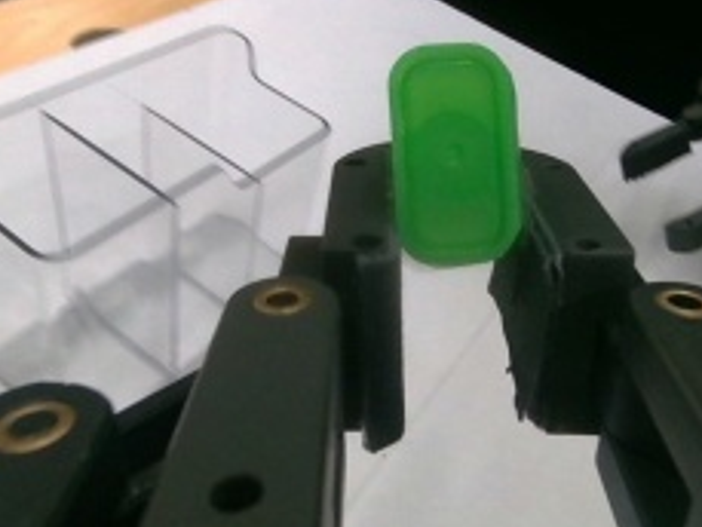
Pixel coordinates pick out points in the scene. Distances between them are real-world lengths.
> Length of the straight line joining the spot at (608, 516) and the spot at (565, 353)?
about 21.2 cm
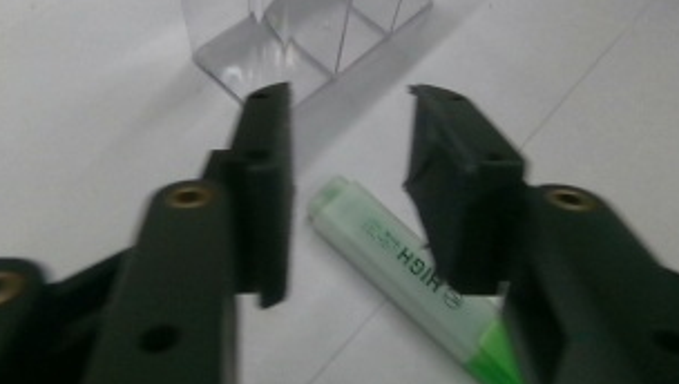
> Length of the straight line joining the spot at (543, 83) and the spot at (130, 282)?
about 24.0 cm
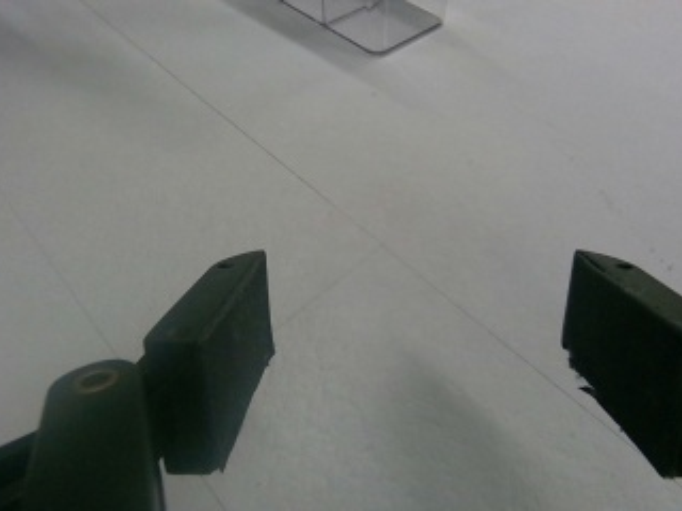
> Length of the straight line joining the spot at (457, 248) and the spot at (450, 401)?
about 5.9 cm
